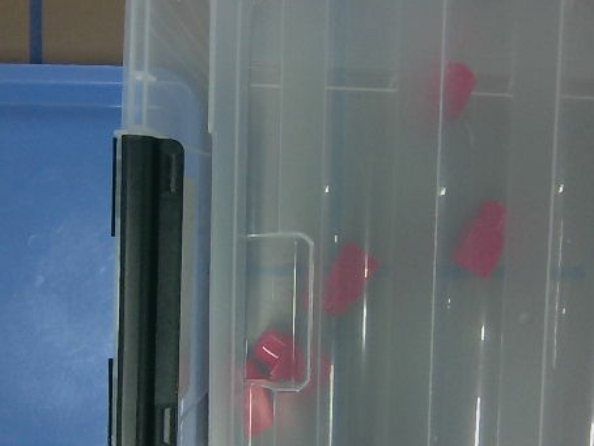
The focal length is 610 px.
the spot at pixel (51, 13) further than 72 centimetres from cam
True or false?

false

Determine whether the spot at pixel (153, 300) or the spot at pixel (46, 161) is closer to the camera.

spot at pixel (153, 300)

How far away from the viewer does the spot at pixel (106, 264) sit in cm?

48.6

